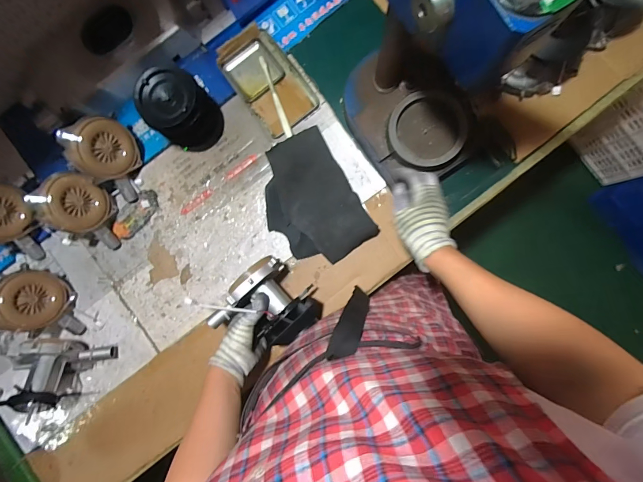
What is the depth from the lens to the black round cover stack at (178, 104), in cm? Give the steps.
Edge pixels: (143, 73), (215, 144)
Real span parallel to the image plane ≈ 17.9 cm
Apparent span = sqrt((215 - 143)^2 + (144 - 73)^2) = 101 px
Focal length ≈ 330 px
Distance = focal length * real span / apparent span = 330 * 17.9 / 101 = 58.5 cm
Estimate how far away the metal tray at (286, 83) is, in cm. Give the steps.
Edge pixels: (232, 38), (299, 122)
Real span parallel to the image plane ≈ 20.6 cm
Apparent span = sqrt((299 - 232)^2 + (122 - 38)^2) = 107 px
Distance = focal length * real span / apparent span = 330 * 20.6 / 107 = 63.5 cm
